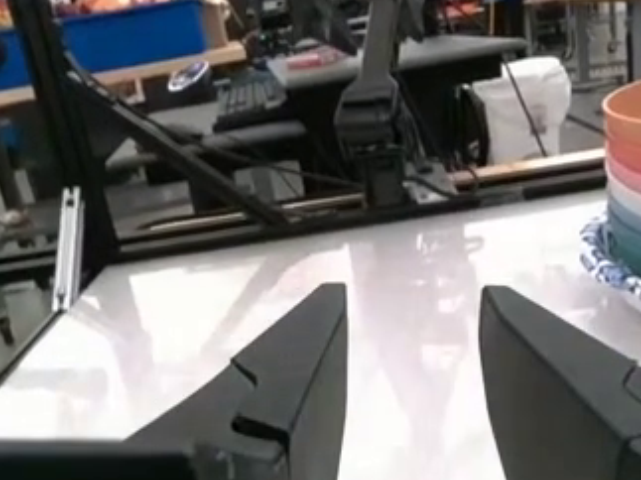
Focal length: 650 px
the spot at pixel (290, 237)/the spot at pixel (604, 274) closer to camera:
The spot at pixel (604, 274).
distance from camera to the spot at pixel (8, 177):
3.03 m.
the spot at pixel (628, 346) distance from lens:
0.44 m.
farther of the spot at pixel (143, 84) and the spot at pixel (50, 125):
The spot at pixel (143, 84).
